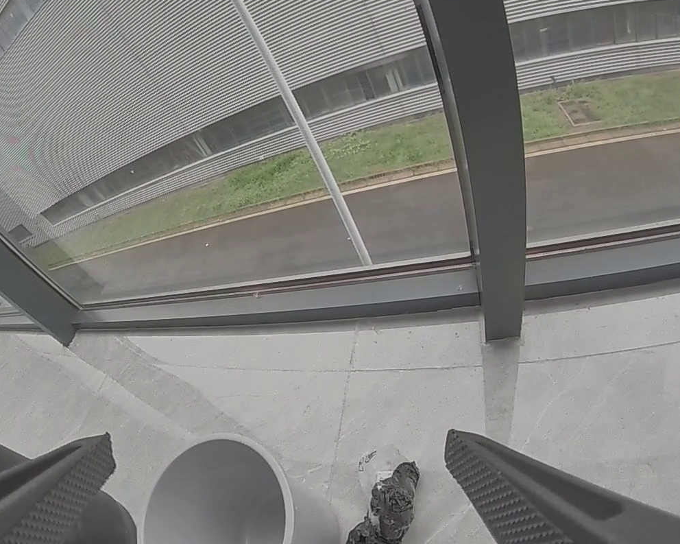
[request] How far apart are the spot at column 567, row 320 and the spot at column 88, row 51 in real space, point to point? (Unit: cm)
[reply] approximately 97.4 cm
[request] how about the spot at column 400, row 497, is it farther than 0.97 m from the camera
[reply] no
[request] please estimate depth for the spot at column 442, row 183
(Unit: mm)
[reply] approximately 609 mm
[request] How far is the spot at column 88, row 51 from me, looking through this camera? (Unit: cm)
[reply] approximately 43.6 cm
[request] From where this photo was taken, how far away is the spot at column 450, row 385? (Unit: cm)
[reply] approximately 62.2 cm
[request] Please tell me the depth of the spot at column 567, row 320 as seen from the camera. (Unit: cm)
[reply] approximately 61.8 cm
